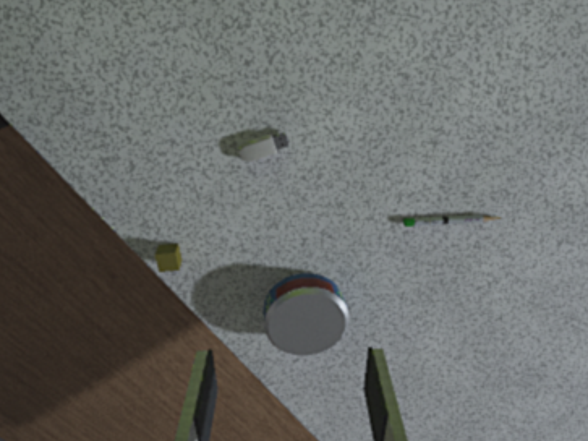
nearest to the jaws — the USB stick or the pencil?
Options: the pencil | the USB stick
the USB stick
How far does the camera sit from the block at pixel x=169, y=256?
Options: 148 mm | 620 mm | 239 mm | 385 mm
385 mm
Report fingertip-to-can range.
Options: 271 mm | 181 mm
271 mm
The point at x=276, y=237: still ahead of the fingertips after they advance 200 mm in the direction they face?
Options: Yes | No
Yes
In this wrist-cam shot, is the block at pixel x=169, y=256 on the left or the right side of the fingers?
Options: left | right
left
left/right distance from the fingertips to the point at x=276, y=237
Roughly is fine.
Left 12 mm.
